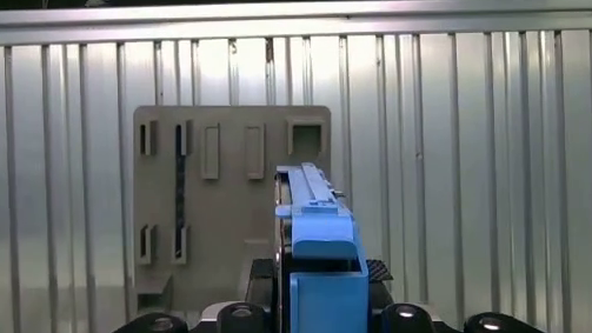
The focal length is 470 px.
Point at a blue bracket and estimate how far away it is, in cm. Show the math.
Pixel: (327, 294)
Opposite edges: (292, 272), (366, 266)
Size in pixels = √((366 − 292)² + (272 − 266)²) = 74 px
Actual size ≈ 2.0 cm
Distance from the camera = focal length × actual size ÷ size in pixels = 470 × 2.0 ÷ 74 = 12.7 cm
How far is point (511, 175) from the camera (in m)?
0.511
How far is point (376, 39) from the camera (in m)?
0.510
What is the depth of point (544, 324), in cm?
50.9
